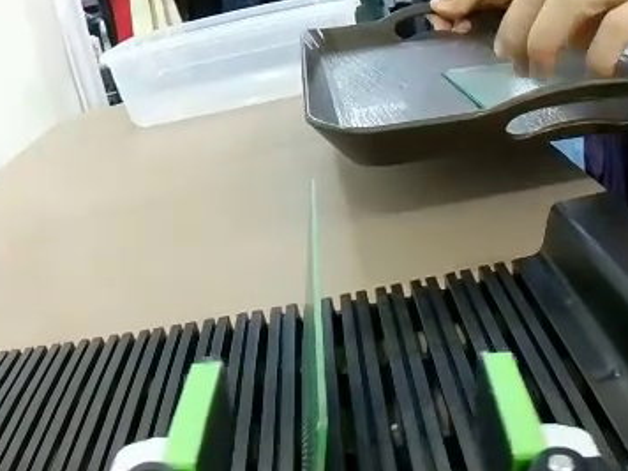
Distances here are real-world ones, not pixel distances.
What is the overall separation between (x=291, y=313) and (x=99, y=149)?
526mm

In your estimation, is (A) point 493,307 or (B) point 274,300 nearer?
(A) point 493,307

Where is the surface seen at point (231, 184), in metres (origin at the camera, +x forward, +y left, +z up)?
(0.507, 0.066, 0.041)

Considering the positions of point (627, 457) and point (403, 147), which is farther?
point (403, 147)

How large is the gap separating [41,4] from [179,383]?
6.530 feet

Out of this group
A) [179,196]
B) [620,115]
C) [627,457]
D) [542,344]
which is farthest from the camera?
[179,196]

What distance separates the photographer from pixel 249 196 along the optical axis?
476 mm

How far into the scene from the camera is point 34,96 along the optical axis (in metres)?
1.87

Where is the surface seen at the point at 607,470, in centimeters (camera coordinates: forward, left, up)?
(10.7, -5.6, -4.6)

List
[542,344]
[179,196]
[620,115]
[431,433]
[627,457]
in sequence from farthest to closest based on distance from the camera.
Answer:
[179,196] → [620,115] → [542,344] → [431,433] → [627,457]

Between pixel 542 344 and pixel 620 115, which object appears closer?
pixel 542 344

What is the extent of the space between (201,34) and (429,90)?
0.34 m

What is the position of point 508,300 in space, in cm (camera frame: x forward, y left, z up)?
(25.6, -8.1, -2.8)

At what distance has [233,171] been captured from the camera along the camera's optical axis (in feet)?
1.76

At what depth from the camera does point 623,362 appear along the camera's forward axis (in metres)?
0.20

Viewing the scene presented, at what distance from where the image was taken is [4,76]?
1.83 metres

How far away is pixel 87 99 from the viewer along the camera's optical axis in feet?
7.05

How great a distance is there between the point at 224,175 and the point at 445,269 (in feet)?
0.88

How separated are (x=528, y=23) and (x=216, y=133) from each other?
16.66 inches

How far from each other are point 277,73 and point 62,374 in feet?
1.79

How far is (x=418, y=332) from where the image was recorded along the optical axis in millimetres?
258

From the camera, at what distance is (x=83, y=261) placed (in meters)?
0.42

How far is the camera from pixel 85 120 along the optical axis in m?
0.93
